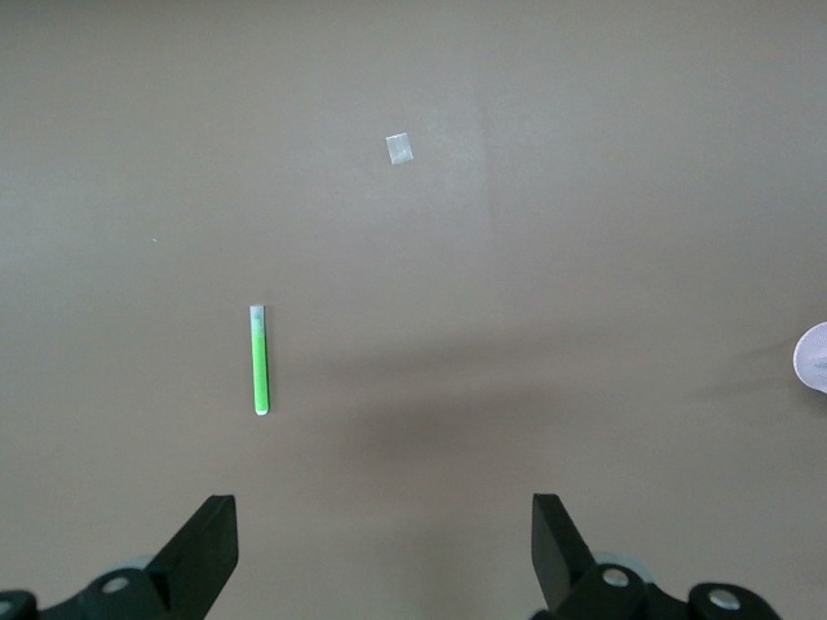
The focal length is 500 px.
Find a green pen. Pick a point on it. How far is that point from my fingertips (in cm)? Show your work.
Where the fingertips would meet: at (386, 504), depth ~ 16.4 cm
Green pen: at (256, 310), depth ~ 58.7 cm
Forward = object depth - fingertip depth = 58.7 - 16.4 = 42.3 cm
Right of the fingertips ~ -17.9 cm
Down from the fingertips ~ -6.8 cm
Straight-line distance = sqrt(forward**2 + right**2 + down**2) = sqrt(42.3**2 + (-17.9)**2 + (-6.8)**2) = 46.4 cm
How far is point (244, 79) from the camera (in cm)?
54.8
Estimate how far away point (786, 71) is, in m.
0.516
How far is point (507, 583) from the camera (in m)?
0.625
